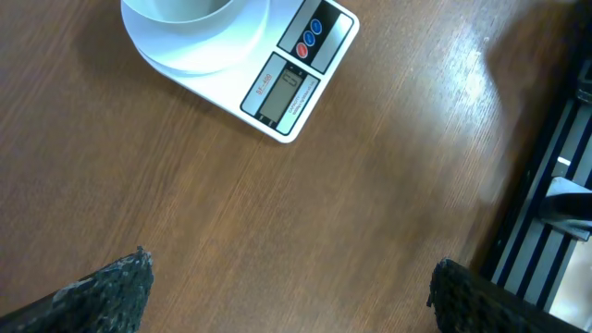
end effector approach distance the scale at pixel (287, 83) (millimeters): 234
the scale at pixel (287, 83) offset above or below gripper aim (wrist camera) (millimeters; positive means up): 15
